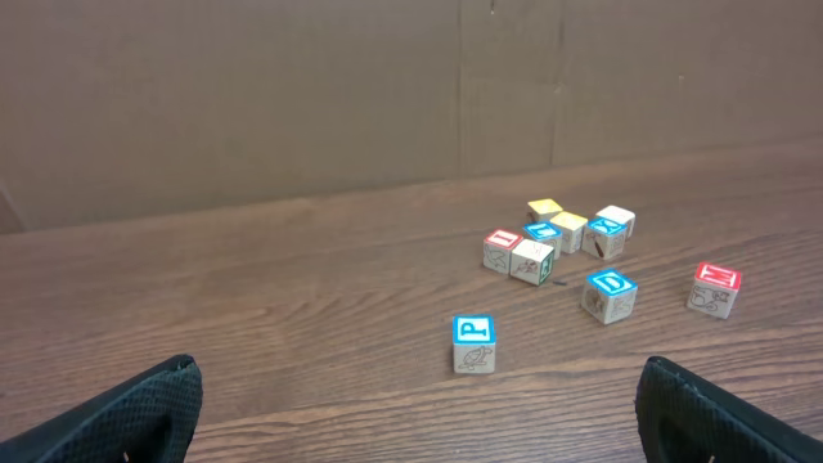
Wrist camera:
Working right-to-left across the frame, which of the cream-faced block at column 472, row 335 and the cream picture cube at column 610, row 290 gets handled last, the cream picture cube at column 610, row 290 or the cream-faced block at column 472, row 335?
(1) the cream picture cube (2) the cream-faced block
(2) the cream-faced block
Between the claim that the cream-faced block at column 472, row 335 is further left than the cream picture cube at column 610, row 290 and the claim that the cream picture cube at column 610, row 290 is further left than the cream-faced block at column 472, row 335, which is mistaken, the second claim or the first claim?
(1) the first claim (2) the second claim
(2) the second claim
